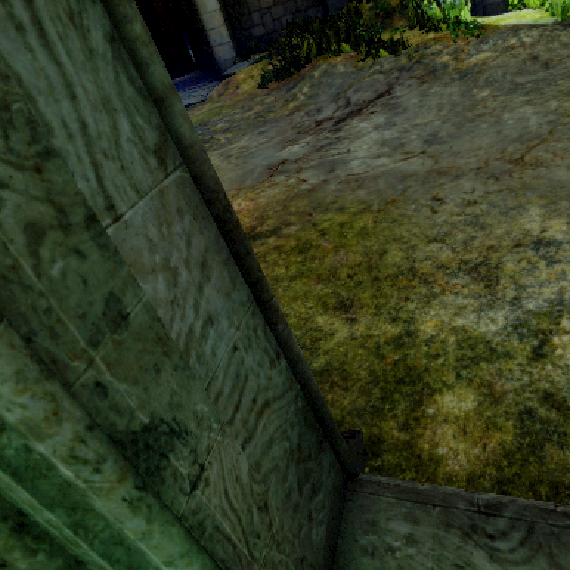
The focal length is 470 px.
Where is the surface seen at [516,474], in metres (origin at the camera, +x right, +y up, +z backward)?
(1.00, -0.82, -1.89)

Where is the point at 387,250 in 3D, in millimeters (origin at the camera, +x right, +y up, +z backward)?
(806, 263, -3565)

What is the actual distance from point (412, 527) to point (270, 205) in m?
3.76

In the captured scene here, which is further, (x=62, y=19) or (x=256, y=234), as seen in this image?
(x=256, y=234)

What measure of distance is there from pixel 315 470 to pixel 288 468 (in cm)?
21

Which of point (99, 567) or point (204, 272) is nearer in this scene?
point (99, 567)

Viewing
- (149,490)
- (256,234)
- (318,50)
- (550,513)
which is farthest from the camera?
(318,50)

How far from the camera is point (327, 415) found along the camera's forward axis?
1587 mm

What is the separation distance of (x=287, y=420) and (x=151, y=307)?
2.08ft

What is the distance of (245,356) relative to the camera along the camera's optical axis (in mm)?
1201

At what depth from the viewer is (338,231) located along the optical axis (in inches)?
157

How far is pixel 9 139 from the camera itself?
0.70 meters

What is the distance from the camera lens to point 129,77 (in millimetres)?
939

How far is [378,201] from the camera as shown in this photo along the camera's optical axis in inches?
165

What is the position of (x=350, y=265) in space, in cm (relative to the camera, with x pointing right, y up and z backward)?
(52, 15, -357)

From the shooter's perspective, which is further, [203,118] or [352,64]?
[203,118]

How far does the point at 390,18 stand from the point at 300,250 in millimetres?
8797

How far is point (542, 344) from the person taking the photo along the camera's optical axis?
2.40 meters

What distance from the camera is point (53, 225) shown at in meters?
0.74

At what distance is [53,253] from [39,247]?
0.9 inches

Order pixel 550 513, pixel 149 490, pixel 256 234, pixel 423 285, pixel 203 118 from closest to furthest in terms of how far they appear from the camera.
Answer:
pixel 149 490, pixel 550 513, pixel 423 285, pixel 256 234, pixel 203 118

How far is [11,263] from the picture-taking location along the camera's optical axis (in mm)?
675

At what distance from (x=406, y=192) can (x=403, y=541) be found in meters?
3.20
